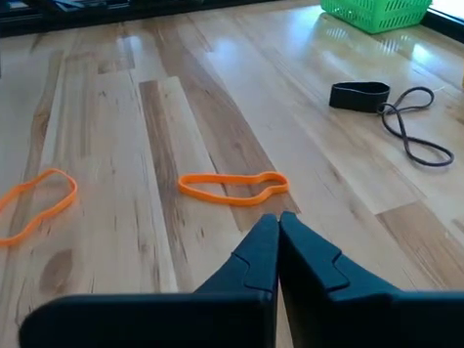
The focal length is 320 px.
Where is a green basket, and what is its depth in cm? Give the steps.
Location: (377, 14)
Edges: (331, 14), (424, 14)
Apparent span = 424 - 331 = 93 px
Actual span ≈ 12.9 cm
Distance from the camera = focal length * actual span / apparent span = 320 * 12.9 / 93 = 44.4 cm
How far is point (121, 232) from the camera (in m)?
0.204
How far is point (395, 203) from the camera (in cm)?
21.6
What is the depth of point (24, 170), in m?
0.250
